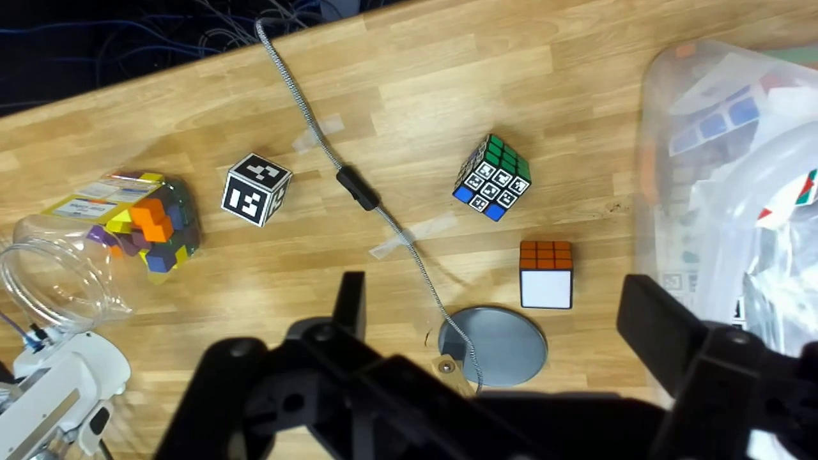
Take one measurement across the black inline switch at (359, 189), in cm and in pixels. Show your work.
Real size ≈ 6.0 cm
Opposite edges: (340, 168), (375, 207)
Size in pixels = √((375 − 340)² + (207 − 168)²) = 52 px
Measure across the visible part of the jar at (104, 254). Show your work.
Real size ≈ 15.3 cm
Opposite edges: (72, 193), (133, 308)
Size in pixels = √((133 − 72)² + (308 − 193)²) = 130 px
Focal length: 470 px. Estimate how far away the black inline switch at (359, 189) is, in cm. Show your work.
Distance from the camera = focal length × real size / size in pixels = 470 × 6.0 / 52 = 54.2 cm
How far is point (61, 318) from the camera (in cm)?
51.9
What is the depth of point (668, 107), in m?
0.38
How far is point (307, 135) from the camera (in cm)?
54.6
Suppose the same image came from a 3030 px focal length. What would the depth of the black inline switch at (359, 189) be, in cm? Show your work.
Distance from the camera = focal length × real size / size in pixels = 3030 × 6.0 / 52 = 349.6 cm
